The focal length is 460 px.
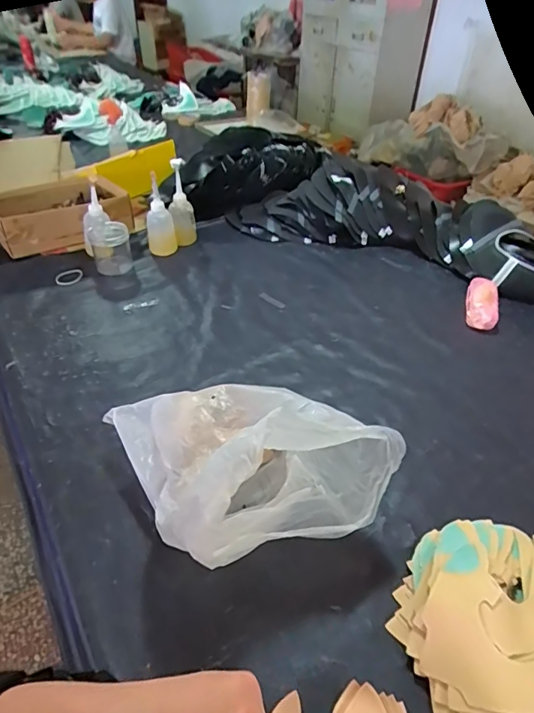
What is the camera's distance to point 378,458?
543 millimetres

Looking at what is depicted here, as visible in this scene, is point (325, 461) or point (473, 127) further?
point (473, 127)

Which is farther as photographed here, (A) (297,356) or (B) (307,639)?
(A) (297,356)

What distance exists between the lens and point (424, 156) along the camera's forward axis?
8.420 feet

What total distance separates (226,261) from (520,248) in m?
0.641

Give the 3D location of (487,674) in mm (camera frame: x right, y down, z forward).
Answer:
(201, 291, 424)

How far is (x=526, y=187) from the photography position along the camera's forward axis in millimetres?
2377

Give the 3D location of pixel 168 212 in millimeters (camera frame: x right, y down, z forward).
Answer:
(-223, -326, 1048)

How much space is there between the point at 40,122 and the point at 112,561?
1788mm

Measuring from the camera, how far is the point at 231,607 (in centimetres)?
49.7

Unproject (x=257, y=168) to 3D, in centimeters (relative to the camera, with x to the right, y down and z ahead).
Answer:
(-2.5, -49.7, 122.7)

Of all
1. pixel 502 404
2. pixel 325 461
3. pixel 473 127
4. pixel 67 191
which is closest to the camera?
pixel 325 461

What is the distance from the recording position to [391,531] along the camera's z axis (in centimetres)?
56.2

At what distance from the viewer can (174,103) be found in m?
2.134

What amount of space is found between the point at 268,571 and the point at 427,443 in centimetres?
30.4

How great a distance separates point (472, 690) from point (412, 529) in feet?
0.569

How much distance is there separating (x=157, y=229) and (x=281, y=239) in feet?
0.990

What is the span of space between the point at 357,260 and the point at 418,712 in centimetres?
86.7

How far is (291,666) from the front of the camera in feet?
1.497

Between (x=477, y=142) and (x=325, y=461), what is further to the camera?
(x=477, y=142)

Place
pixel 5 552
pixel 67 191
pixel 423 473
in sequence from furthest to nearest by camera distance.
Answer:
pixel 5 552, pixel 67 191, pixel 423 473

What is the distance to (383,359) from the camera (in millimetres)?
823

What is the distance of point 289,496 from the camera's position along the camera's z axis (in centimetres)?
51.1
